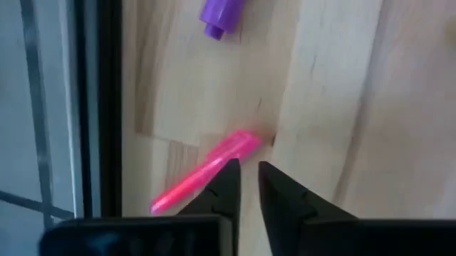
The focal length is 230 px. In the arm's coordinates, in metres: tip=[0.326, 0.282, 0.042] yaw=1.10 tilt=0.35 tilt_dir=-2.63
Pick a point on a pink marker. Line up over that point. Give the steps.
Pink marker: pixel (206, 169)
Where the gripper would land: (259, 157)
Error right in the picture ≈ -0.028 m
Error up in the picture ≈ -0.006 m
Picture right, in the arm's axes = (cos(yaw), sin(yaw)) = (cos(1.10), sin(1.10)) = (0.454, 0.891)
Picture up, in the arm's axes = (-sin(yaw), cos(yaw)) = (-0.891, 0.454)
Move = error right × picture right + error up × picture up = -0.028 × (0.454, 0.891) + (-0.006) × (-0.891, 0.454) = (-0.007, -0.028) m
New position = tip + move = (0.326, 0.282) + (-0.007, -0.028) = (0.319, 0.254) m
Distance to move = √((-0.007)² + (-0.028)²) = 0.029 m
Lined up already (within 0.02 m)? 0.029 ≥ 0.02, so no
